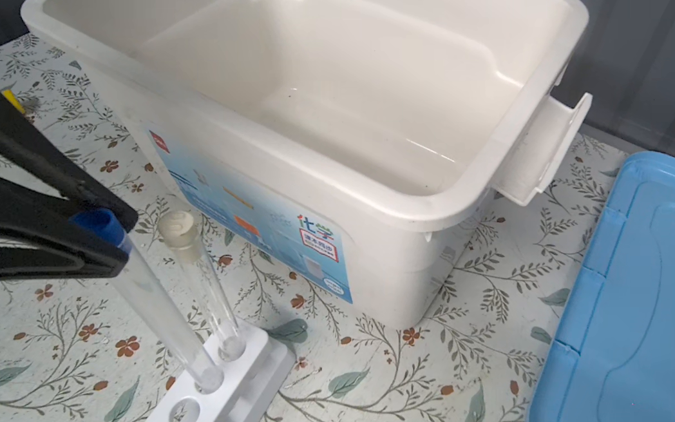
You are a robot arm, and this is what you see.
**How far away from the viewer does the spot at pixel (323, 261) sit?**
309mm

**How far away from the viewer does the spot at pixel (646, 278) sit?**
335mm

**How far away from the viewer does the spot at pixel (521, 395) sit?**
296mm

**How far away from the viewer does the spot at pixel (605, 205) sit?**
380mm

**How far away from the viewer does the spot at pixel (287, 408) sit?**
311mm

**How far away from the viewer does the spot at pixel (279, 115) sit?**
506mm

